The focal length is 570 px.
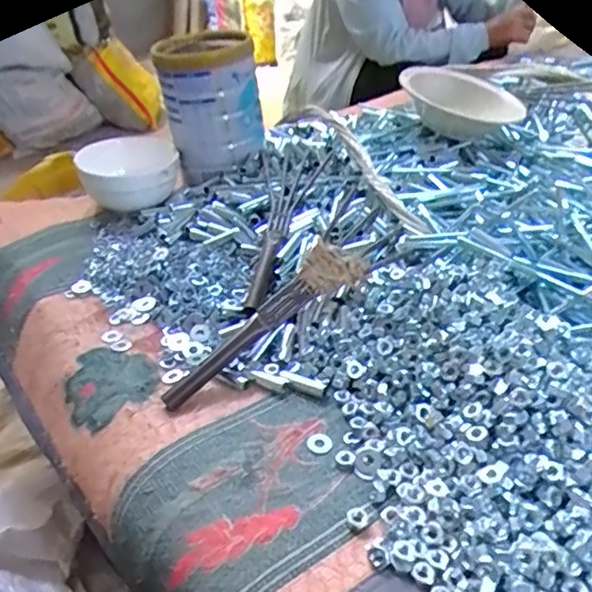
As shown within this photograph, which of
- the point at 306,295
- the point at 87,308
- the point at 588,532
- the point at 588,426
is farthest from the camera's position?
the point at 87,308

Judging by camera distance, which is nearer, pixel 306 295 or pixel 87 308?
pixel 306 295

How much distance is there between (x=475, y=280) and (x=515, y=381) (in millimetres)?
100

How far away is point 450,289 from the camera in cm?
47.7

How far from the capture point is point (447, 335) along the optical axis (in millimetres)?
441

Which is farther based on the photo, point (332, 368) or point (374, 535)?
point (332, 368)

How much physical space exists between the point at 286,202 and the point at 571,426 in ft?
1.27

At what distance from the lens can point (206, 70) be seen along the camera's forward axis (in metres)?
0.70

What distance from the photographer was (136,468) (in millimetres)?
425

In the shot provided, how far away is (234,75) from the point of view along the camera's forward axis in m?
0.70

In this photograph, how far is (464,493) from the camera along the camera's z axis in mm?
381

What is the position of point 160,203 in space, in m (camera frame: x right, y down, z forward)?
(-0.177, -0.121, 0.748)

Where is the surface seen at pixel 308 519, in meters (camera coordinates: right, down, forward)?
(0.008, 0.148, 0.380)

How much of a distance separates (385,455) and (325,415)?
63 mm

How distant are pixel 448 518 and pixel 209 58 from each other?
586 millimetres

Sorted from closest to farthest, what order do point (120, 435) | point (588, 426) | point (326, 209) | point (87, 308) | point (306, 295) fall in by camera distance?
point (588, 426), point (120, 435), point (306, 295), point (87, 308), point (326, 209)

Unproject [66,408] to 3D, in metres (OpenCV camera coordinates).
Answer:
(-0.201, 0.099, 0.504)

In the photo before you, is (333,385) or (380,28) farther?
(380,28)

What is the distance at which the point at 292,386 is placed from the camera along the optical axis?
48.6 centimetres

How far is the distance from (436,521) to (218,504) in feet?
0.47

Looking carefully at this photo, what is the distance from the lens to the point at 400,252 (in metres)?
0.58

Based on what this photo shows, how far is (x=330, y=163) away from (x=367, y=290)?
28.0cm

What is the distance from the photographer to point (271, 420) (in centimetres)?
45.6
